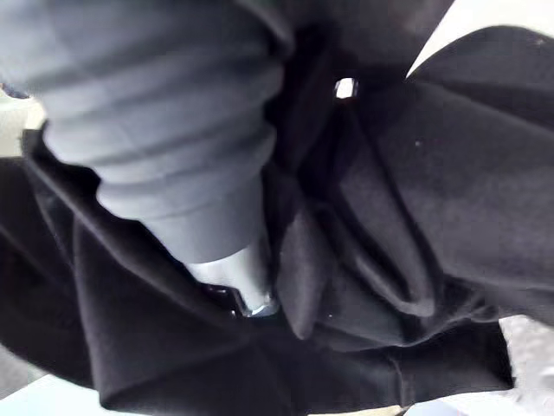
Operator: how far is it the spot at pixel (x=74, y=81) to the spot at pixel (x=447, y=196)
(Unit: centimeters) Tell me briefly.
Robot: Roughly 8.2cm in a straight line.
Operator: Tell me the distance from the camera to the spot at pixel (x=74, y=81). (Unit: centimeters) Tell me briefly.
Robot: Roughly 4.4cm.
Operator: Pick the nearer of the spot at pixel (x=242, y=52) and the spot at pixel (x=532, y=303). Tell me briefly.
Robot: The closer one is the spot at pixel (x=242, y=52).
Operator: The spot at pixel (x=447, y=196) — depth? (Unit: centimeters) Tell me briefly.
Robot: The camera is 6.4cm from the spot at pixel (x=447, y=196).
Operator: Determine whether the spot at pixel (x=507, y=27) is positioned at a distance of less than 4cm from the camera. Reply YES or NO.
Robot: NO
